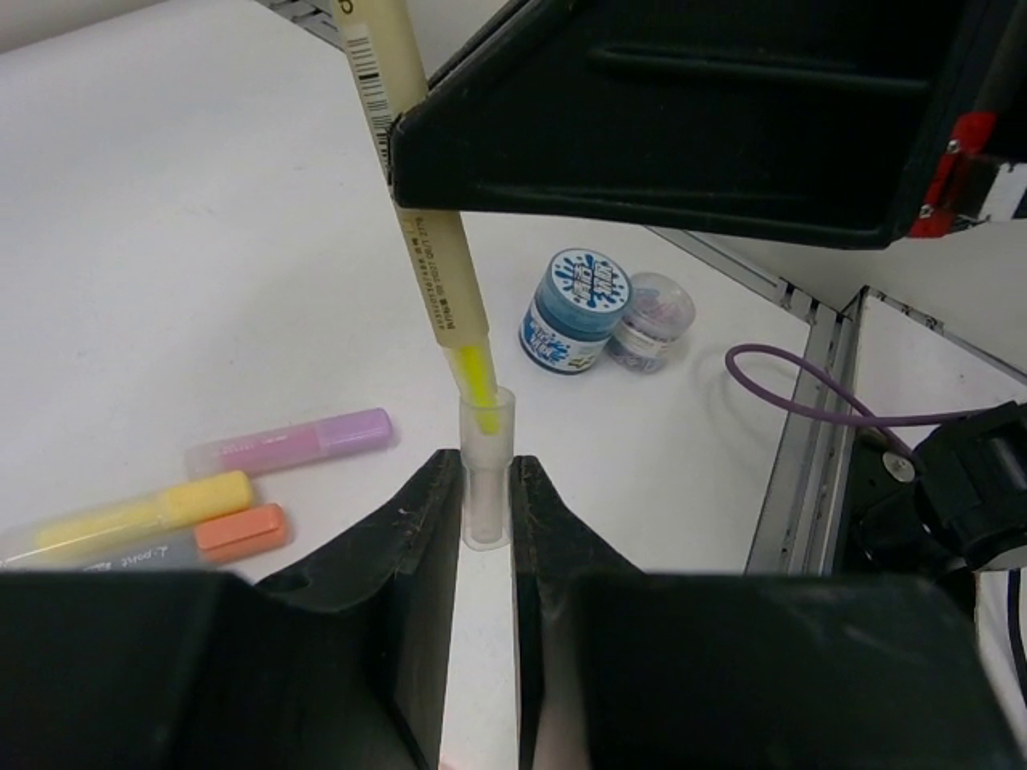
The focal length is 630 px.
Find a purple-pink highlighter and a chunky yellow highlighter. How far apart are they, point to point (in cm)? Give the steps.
Purple-pink highlighter: at (361, 432), depth ≈ 38.3 cm
Chunky yellow highlighter: at (376, 31), depth ≈ 9.2 cm
Offset across the image ≈ 10.3 cm
Depth offset = 38.3 - 9.2 = 29.1 cm
Straight-line distance = √(offset across the image² + depth offset²) = √(10.3² + 29.1²) = 30.9 cm
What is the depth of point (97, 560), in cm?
30.8
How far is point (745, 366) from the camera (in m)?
0.544
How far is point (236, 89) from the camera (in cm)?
55.6
